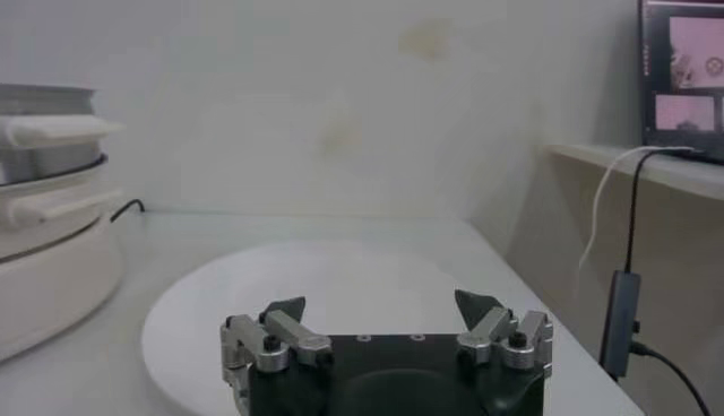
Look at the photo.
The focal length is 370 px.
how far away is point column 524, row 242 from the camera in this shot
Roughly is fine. 74 centimetres
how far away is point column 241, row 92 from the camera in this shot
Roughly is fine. 65 centimetres
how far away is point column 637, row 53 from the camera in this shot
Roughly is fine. 64 centimetres
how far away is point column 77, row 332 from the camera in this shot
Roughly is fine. 36 centimetres
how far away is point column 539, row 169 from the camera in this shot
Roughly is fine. 69 centimetres
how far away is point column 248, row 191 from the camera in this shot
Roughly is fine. 69 centimetres
